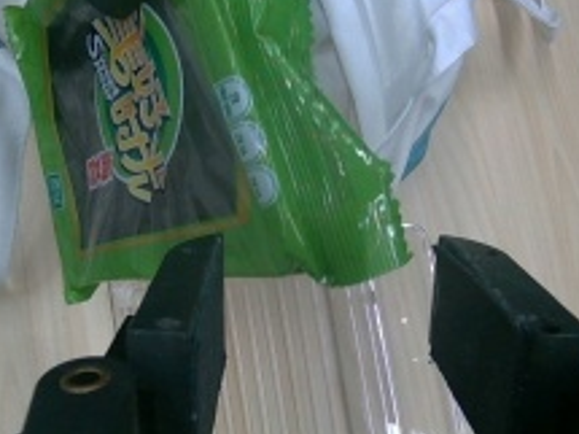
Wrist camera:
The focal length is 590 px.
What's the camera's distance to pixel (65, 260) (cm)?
20.8

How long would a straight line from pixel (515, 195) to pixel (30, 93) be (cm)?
30.7

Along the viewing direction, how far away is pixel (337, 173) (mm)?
120

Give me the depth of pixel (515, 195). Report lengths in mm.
393

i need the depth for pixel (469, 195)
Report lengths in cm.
38.6

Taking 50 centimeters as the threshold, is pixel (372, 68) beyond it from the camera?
no

